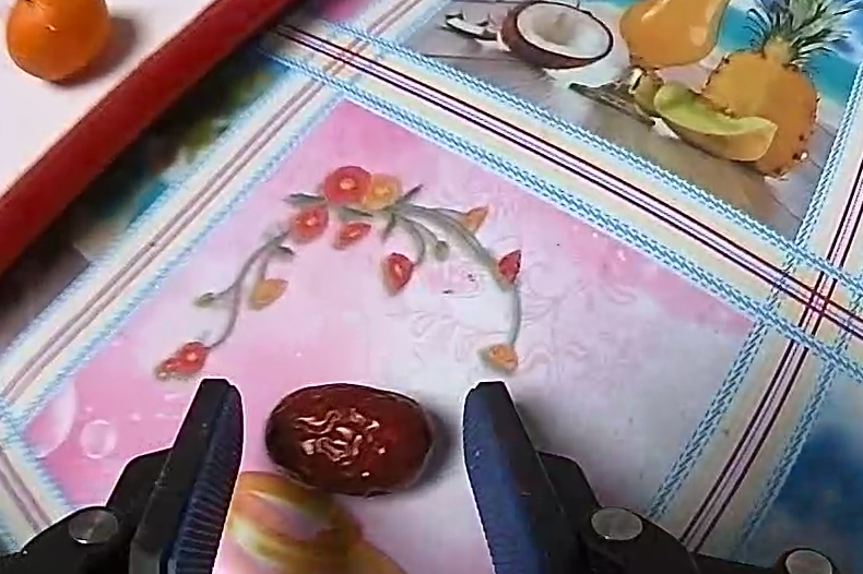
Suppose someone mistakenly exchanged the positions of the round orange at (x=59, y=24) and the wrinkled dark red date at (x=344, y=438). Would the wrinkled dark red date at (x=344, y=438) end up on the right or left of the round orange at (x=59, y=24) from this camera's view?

left

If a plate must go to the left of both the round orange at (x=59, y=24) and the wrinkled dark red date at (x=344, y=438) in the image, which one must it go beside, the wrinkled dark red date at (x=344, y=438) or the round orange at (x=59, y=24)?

the round orange

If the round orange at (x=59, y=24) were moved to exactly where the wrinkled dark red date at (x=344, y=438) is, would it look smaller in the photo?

no

